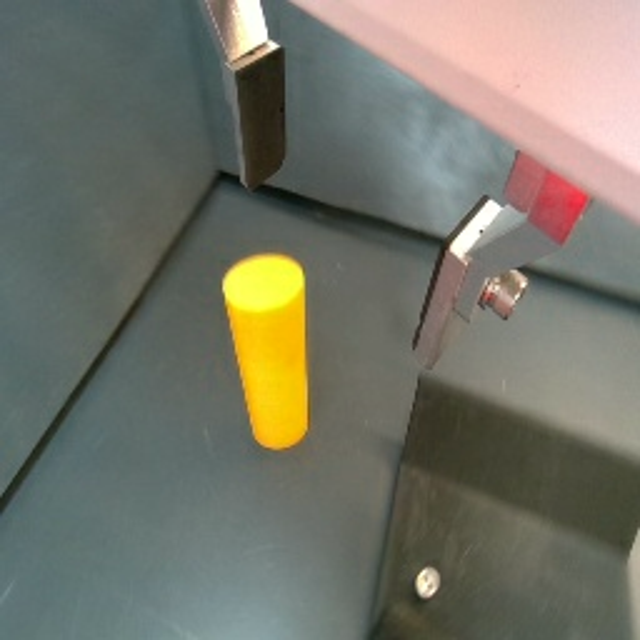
- distance camera to the spot at [181, 488]: 23 cm.
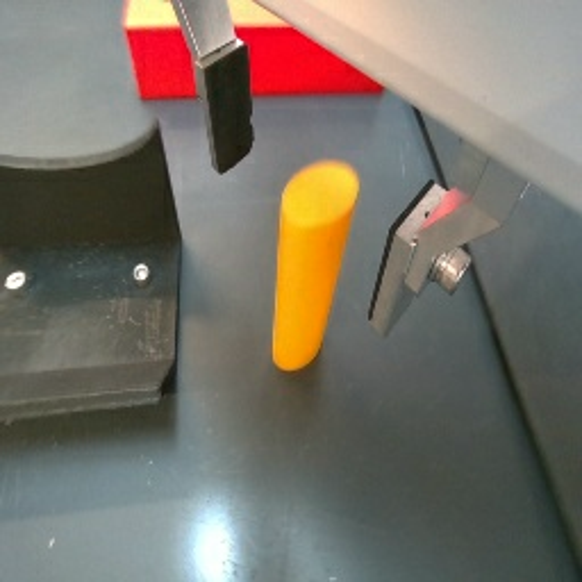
- distance camera to the spot at [123, 314]: 22 cm.
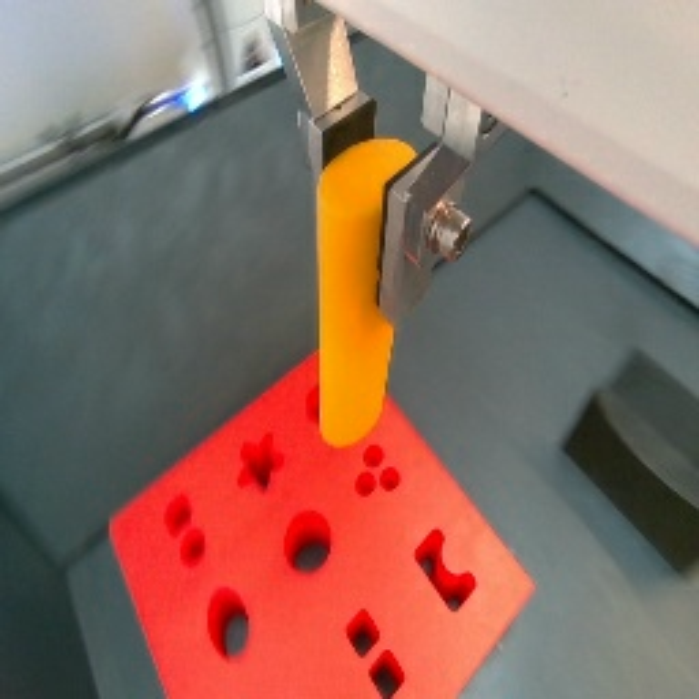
- distance camera to the spot at [503, 678]: 32 cm.
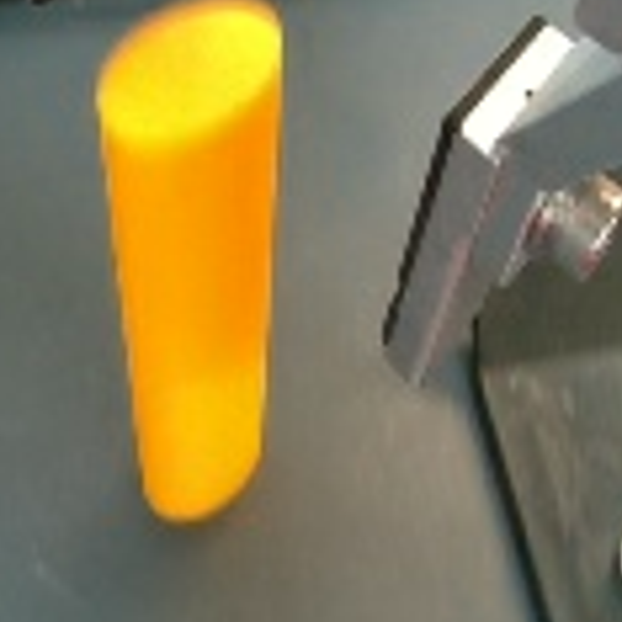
- distance camera to the spot at [433, 295]: 13 cm.
